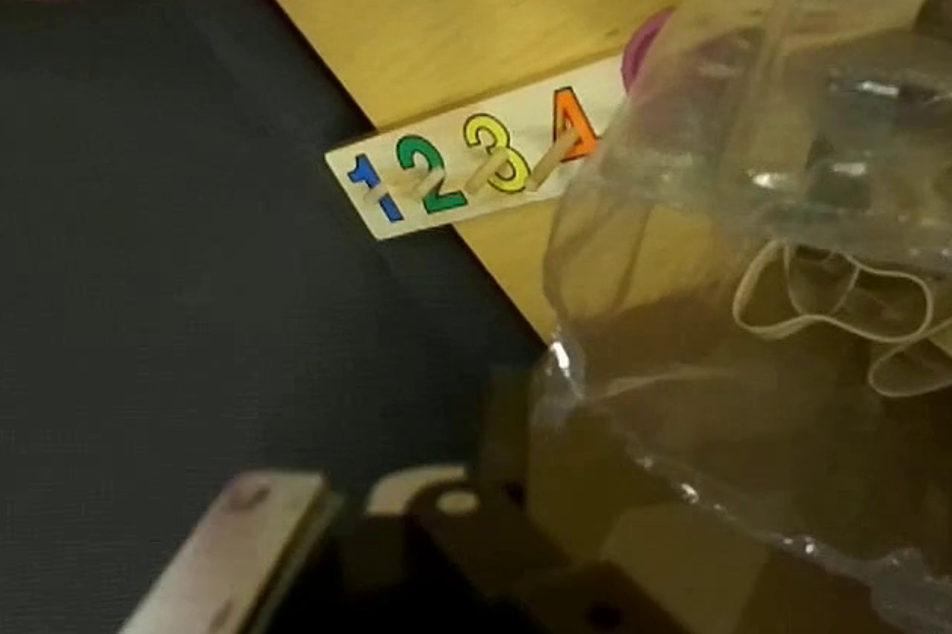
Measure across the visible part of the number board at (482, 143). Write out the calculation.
Real size ≈ 5.3 cm
Opposite edges: (469, 104), (504, 210)
Apparent size = √((504 - 469)² + (210 - 104)²) = 112 px
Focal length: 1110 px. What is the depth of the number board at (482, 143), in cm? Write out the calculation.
Distance from the camera = focal length × real size / apparent size = 1110 × 5.3 / 112 = 52.5 cm
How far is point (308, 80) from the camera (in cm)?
54.0
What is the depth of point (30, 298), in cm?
45.2
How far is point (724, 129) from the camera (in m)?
0.172
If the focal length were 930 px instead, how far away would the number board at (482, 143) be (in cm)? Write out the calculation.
Distance from the camera = focal length × real size / apparent size = 930 × 5.3 / 112 = 44.0 cm
